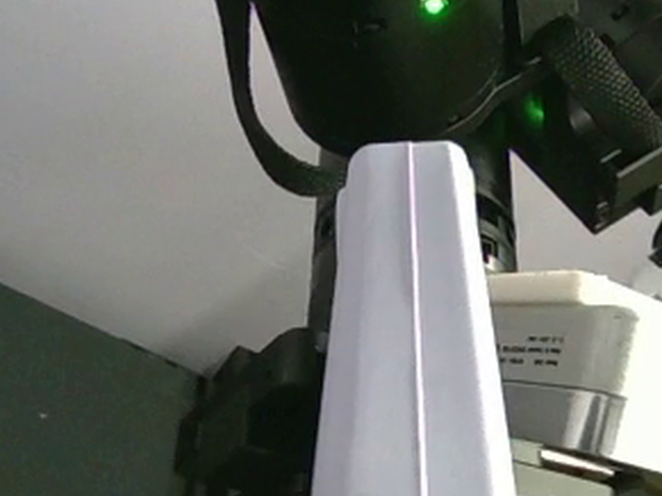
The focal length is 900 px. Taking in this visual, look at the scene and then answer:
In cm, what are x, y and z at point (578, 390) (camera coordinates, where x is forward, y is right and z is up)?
(14.0, 4.0, -2.3)

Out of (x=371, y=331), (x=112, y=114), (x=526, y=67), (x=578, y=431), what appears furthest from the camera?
(x=112, y=114)

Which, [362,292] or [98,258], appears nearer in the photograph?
[362,292]

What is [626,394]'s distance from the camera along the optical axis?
0.13 m

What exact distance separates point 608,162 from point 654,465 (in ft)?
0.41

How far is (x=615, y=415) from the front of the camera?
13.2 cm

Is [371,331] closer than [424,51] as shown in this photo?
Yes

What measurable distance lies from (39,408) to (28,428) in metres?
0.02

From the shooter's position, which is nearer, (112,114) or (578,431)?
(578,431)

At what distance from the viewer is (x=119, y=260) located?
0.72m

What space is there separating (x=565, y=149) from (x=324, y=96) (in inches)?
3.10

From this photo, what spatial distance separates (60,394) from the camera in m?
0.62

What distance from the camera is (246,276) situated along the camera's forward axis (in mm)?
737

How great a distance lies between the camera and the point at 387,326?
80 mm

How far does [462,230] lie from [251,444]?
0.378 ft

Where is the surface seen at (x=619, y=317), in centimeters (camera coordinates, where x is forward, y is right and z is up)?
(13.7, 4.5, -1.1)

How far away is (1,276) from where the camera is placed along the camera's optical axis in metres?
0.72

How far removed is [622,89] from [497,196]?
44 mm

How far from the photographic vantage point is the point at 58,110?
2.192ft

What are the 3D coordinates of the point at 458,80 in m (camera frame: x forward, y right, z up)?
(0.210, 0.030, 0.039)

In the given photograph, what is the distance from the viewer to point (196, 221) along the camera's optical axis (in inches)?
28.06

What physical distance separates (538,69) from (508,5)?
23 mm

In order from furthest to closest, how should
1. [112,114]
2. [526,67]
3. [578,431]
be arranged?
[112,114] > [526,67] > [578,431]
